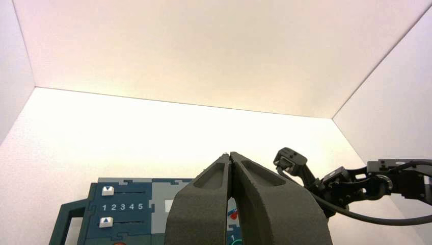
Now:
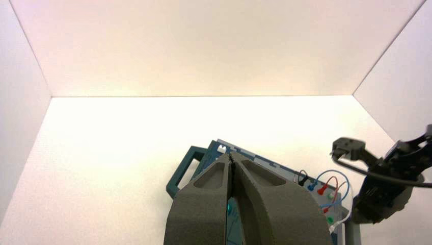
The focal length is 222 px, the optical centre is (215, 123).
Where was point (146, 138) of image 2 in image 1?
[129, 139]
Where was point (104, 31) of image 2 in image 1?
[101, 29]
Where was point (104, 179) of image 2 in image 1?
[81, 176]
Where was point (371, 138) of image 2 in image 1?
[346, 161]
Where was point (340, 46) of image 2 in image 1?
[324, 72]
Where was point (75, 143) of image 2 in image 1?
[54, 136]
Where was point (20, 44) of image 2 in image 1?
[10, 29]
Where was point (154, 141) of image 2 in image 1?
[137, 143]
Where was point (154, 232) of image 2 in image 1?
hidden
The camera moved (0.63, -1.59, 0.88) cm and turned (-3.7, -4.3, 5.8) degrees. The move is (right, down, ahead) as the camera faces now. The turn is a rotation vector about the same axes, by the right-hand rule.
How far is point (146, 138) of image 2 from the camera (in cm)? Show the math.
In image 1: (129, 139)
Lens distortion: small
Without the rotation = (129, 139) rotated by (3.7, 4.3, -5.8) degrees = (149, 132)
Parallax in y = 132 - 138 = -6 px, too small to triangulate
Estimated depth ≈ 61.9 cm
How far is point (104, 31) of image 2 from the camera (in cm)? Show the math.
In image 1: (101, 29)
Lens distortion: small
Without the rotation = (101, 29) rotated by (3.7, 4.3, -5.8) degrees = (109, 27)
Parallax in x = 109 - 104 = 5 px, too small to triangulate
Estimated depth ≈ 56.2 cm
